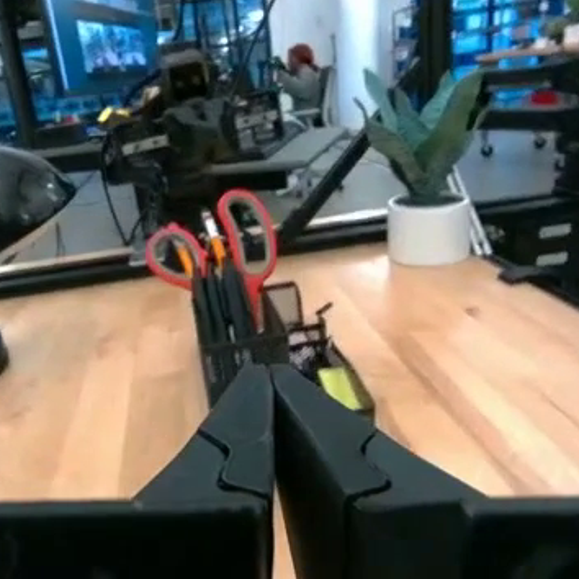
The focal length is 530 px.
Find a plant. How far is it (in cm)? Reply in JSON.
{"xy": [424, 138], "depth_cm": 61.9}
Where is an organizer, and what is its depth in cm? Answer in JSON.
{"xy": [314, 352], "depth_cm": 42.7}
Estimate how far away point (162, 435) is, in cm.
40.6
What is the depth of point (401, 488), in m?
0.06
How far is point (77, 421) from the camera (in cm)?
44.2
